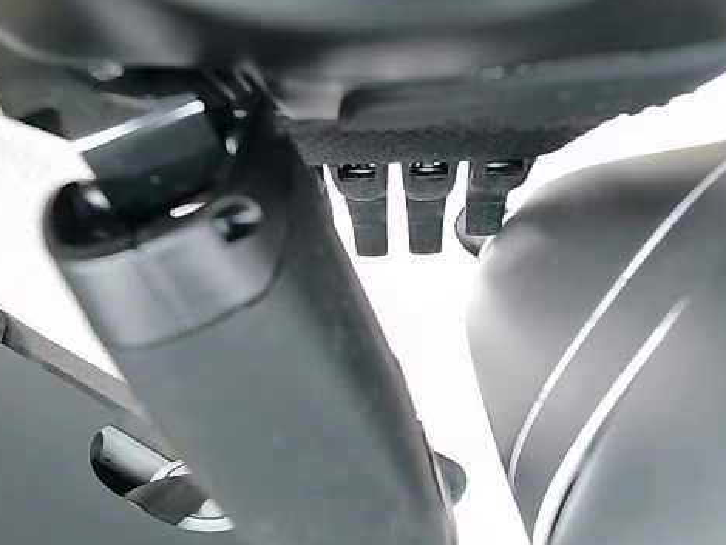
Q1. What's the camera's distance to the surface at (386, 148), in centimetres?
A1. 8.5

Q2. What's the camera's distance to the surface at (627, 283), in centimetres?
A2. 8.6

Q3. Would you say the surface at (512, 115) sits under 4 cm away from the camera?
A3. No

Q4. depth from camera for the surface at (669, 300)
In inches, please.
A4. 3.1

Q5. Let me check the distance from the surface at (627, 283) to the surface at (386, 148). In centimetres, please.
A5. 5.1

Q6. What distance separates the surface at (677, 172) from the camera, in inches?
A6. 3.5

